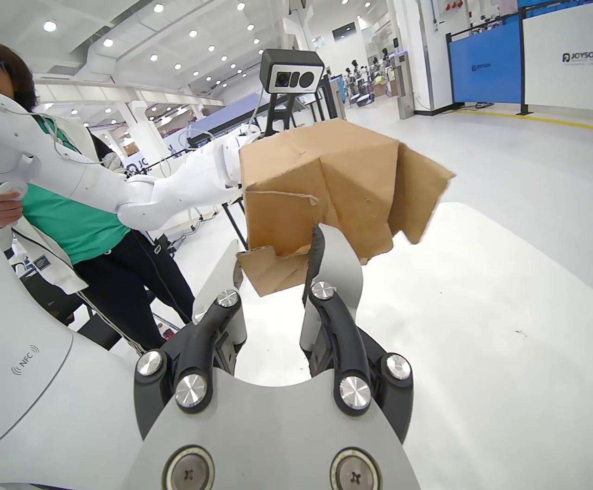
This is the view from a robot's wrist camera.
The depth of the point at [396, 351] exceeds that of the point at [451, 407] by 79 millimeters.
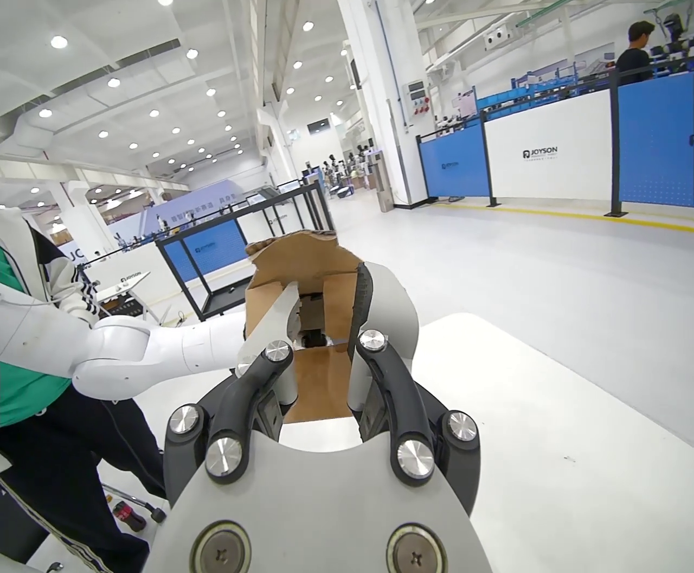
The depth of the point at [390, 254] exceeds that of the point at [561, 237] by 1052 millimeters.
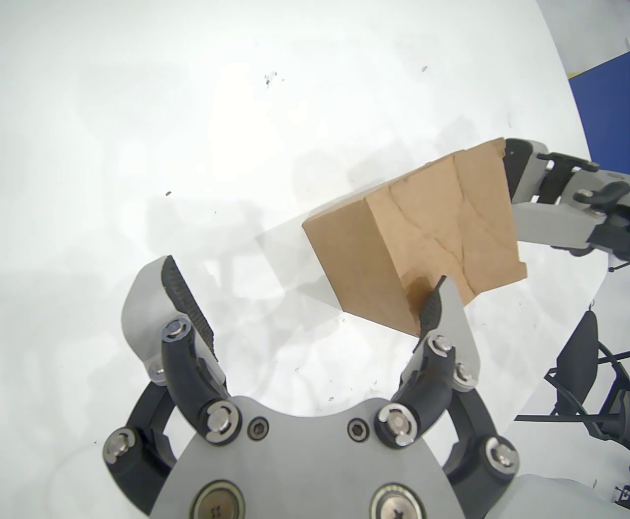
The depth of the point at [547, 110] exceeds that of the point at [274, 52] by 168 millimeters.
